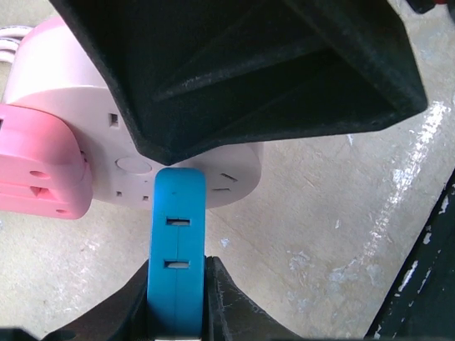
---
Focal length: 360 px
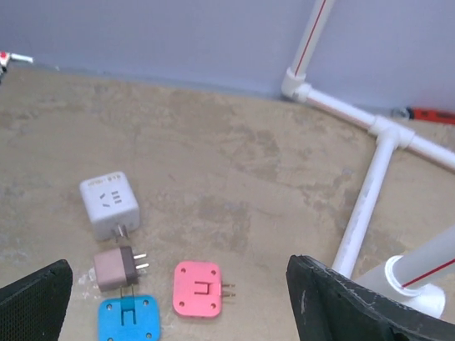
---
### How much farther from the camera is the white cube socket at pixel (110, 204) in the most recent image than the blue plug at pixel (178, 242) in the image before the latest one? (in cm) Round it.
30 cm.

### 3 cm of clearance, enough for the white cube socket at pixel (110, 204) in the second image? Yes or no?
No.

